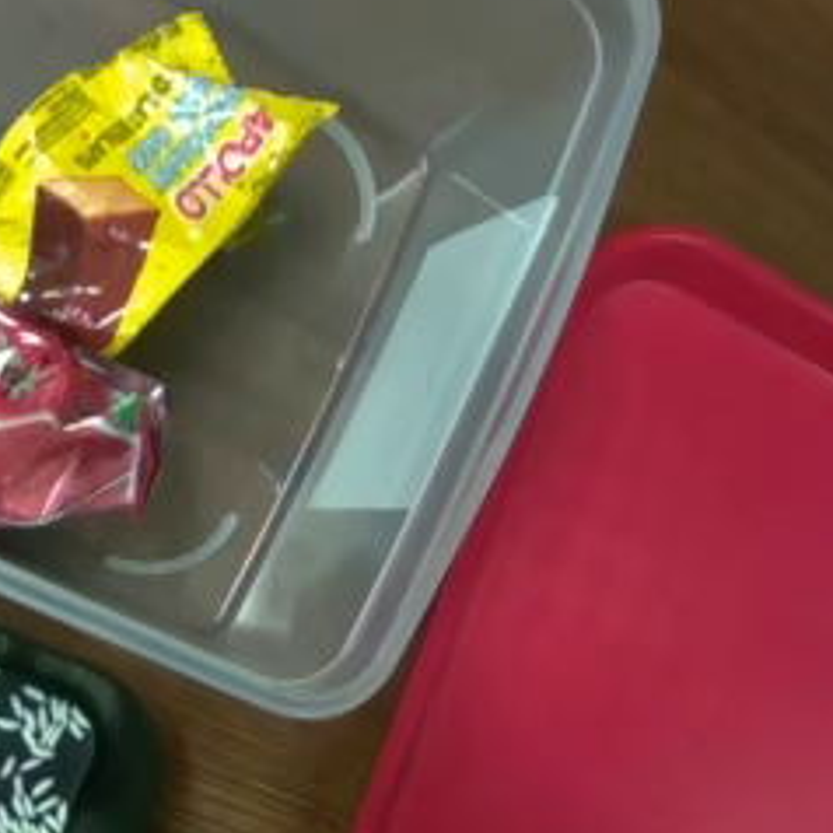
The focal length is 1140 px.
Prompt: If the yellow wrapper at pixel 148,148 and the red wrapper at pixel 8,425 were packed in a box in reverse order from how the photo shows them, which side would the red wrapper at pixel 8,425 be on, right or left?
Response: Right.

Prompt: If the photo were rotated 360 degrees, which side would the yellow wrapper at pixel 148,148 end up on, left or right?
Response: Left.

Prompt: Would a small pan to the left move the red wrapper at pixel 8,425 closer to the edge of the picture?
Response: No.

